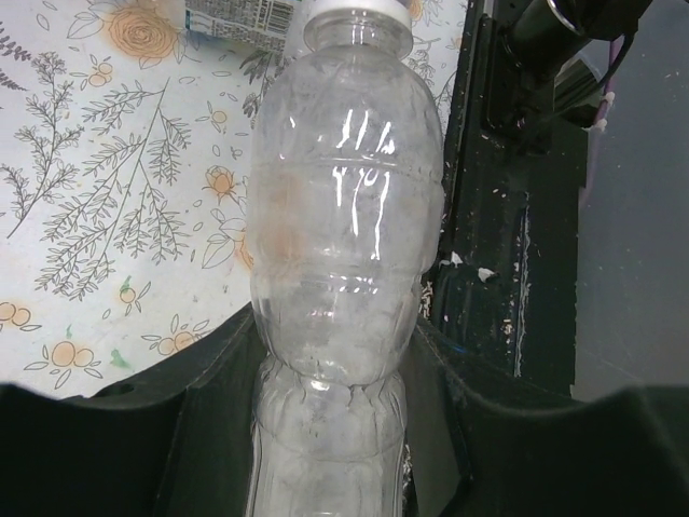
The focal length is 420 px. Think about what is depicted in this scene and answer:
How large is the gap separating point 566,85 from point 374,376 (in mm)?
435

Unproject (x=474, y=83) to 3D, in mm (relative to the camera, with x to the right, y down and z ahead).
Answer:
(115, -155, 376)

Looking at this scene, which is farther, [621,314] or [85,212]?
[621,314]

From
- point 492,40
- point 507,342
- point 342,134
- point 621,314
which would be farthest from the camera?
point 492,40

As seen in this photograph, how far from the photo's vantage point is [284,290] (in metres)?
0.095

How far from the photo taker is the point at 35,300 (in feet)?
0.723

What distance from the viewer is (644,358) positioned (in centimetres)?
35.9

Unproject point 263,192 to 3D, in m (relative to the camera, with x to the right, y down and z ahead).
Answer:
(-0.019, -0.015, 0.099)

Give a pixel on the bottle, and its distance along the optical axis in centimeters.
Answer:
[345, 215], 9.2 centimeters

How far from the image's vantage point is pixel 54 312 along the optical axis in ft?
0.728

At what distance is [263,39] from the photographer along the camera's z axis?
0.935 ft

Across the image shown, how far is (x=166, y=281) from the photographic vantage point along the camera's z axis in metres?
0.246

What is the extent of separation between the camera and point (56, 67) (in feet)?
0.843

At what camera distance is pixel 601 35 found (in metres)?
0.328

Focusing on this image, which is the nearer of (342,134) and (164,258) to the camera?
(342,134)

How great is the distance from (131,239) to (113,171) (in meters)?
0.044

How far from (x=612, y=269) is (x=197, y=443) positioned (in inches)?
15.83

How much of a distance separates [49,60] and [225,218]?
0.145 metres
